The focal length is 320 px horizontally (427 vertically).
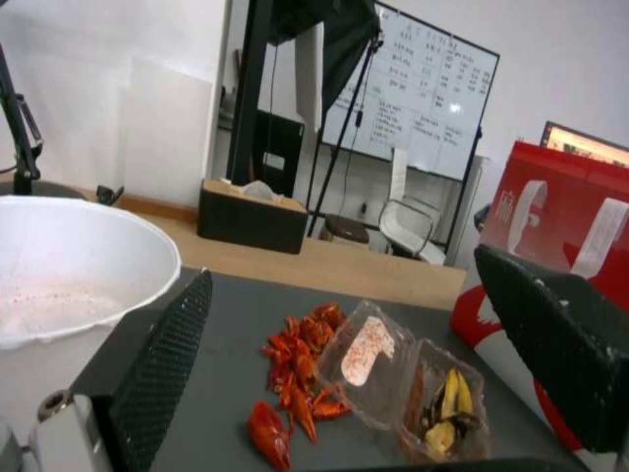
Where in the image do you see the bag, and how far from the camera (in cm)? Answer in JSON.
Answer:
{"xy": [563, 216], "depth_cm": 45.1}

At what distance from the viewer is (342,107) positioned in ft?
8.50

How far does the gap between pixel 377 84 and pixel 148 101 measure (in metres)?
2.22

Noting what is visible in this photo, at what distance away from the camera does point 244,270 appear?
601mm

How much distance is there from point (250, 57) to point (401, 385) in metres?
0.70

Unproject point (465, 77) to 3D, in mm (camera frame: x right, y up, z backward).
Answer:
(1300, 1028, -2714)

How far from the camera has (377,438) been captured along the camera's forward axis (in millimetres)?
357

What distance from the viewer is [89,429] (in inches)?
2.50

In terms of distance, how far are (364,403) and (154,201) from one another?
56.7 centimetres

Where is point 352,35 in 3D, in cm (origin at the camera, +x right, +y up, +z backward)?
(16.4, 63.6, -132.9)

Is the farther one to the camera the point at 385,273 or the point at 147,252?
the point at 385,273

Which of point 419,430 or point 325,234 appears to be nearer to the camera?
point 419,430

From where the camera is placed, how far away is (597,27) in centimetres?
297.7

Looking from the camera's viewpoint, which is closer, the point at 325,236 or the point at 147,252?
the point at 147,252

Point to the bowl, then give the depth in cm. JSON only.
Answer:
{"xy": [65, 276], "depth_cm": 39.3}

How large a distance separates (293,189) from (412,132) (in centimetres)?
110.3

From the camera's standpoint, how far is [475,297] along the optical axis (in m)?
0.59

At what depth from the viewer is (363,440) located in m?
0.35

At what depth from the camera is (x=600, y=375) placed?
69mm
